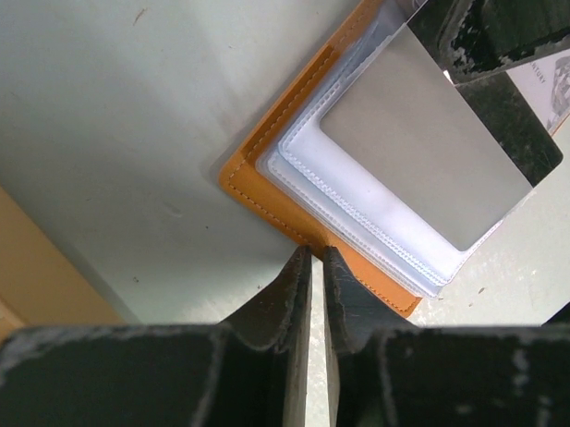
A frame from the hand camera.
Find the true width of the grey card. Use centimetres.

3.8cm

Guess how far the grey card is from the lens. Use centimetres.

13.2cm

